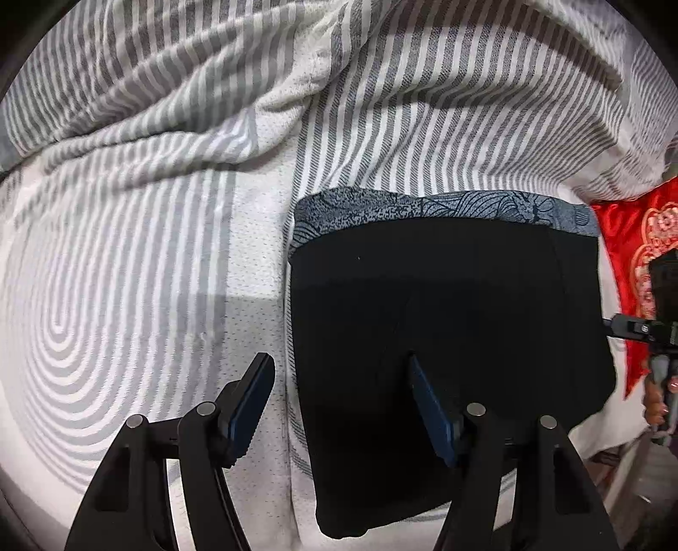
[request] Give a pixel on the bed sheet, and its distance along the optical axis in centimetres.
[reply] (127, 297), 13.7 cm
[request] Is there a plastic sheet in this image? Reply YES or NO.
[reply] NO
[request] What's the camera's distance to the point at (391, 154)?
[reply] Roughly 19.6 cm.
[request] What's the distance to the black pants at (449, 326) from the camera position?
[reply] Depth: 11.8 cm.
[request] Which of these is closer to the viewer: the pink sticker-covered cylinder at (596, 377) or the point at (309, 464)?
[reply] I don't see any pink sticker-covered cylinder in this image.
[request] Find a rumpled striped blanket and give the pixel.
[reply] (296, 85)
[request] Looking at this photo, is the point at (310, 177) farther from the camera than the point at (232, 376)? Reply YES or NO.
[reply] YES
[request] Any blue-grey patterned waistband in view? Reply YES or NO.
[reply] YES
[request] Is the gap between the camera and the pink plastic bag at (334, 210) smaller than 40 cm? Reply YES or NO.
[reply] I don't see any pink plastic bag in this image.
